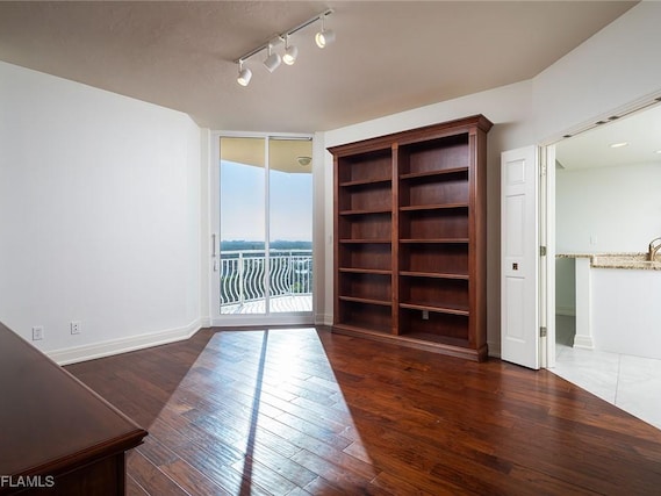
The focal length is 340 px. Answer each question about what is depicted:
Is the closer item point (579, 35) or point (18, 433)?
point (18, 433)

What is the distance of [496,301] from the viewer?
136 inches

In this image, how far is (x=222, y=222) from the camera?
4.83m

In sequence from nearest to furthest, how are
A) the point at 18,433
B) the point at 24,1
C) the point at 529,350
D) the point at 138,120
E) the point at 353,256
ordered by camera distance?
the point at 18,433, the point at 24,1, the point at 529,350, the point at 138,120, the point at 353,256

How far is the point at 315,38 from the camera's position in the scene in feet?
8.50

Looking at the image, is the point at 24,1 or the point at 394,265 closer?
the point at 24,1

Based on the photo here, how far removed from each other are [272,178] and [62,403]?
4.38m

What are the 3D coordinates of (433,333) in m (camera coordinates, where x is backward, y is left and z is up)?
(-3.87, -1.18, -0.98)

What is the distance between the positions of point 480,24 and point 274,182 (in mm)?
3212

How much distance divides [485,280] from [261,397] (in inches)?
94.6

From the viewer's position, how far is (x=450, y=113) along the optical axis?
12.1ft

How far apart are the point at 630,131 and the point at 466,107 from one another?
2037mm

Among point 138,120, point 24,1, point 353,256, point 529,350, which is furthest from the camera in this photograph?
point 353,256

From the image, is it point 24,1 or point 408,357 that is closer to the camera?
point 24,1

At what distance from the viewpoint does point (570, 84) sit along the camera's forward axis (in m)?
2.68

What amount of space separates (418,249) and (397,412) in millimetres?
2104

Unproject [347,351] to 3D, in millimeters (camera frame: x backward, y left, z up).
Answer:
(-3650, -190, -1097)

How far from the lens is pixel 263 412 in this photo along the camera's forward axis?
234cm

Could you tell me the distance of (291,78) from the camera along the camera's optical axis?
323 cm

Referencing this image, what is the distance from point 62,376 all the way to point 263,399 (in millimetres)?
1844

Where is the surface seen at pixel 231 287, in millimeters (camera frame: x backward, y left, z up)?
(-4958, 1393, -560)

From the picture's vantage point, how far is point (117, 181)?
372cm

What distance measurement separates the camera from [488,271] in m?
3.49
